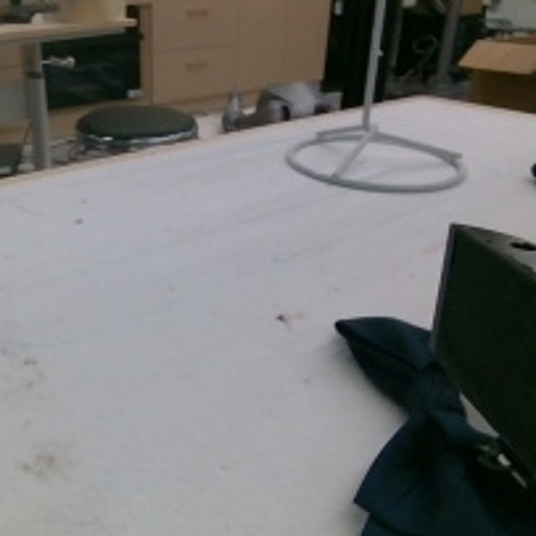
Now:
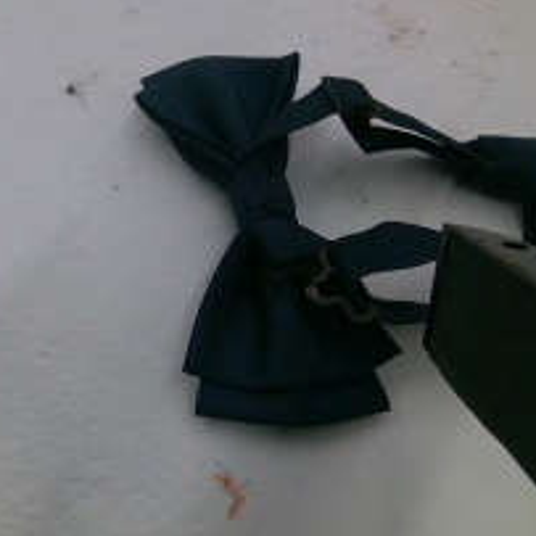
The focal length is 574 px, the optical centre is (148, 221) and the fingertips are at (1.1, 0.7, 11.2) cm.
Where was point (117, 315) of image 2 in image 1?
[292, 460]
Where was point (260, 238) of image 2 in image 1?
[437, 420]
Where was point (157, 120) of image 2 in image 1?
[350, 340]
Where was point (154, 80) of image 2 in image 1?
[350, 320]
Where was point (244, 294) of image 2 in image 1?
[414, 462]
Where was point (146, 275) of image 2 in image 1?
[322, 441]
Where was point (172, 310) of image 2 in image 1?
[342, 471]
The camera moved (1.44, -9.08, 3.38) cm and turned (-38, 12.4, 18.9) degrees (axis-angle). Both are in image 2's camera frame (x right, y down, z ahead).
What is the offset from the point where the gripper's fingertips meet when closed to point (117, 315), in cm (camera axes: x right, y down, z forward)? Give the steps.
Same point in image 1: (292, 460)
Lens distortion: small
Without the rotation = (292, 460) rotated by (38, -12.4, -18.9) degrees = (163, 31)
Parallax in y = 31 - 315 = -284 px
Pixels from centre = 31 - 221 = -190 px
Depth = (focal length × move down - pixels from centre × move ahead) / parallax = (574 × (-9.08) - (-190) × 3.38) / (-284) = (-5211.92 - (-642.2)) / (-284) = -4569.72 / (-284) = 16.1 cm
Right of the camera = (x - centre x) × depth / focal length = (117 - 148) × 16.1 / 574 = -0.9 cm
Down from the camera = (y - centre y) × depth / focal length = (315 - 221) × 16.1 / 574 = 2.6 cm
Offset = (right, down, depth) - fingertips = (-0.9, 2.6, 16.1) - (1.1, 0.7, 11.2) = (-2.0, 1.9, 4.9) cm
Between the fingers? no
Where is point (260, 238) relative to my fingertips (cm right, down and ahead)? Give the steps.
Same point in image 1: (437, 420)
Lens distortion: small
Without the rotation = (437, 420) rotated by (38, -12.4, -18.9) degrees = (285, -53)
Parallax in y = -53 - 238 = -291 px
Pixels from centre = -53 - 221 = -274 px
Depth = (focal length × move down - pixels from centre × move ahead) / parallax = (574 × (-9.08) - (-274) × 3.38) / (-291) = (-5211.92 - (-926.12)) / (-291) = -4285.8 / (-291) = 14.7 cm
Right of the camera = (x - centre x) × depth / focal length = (260 - 148) × 14.7 / 574 = 2.9 cm
Down from the camera = (y - centre y) × depth / focal length = (238 - 221) × 14.7 / 574 = 0.4 cm
Offset = (right, down, depth) - fingertips = (2.9, 0.4, 14.7) - (1.1, 0.7, 11.2) = (1.8, -0.3, 3.5) cm
Between the fingers? no
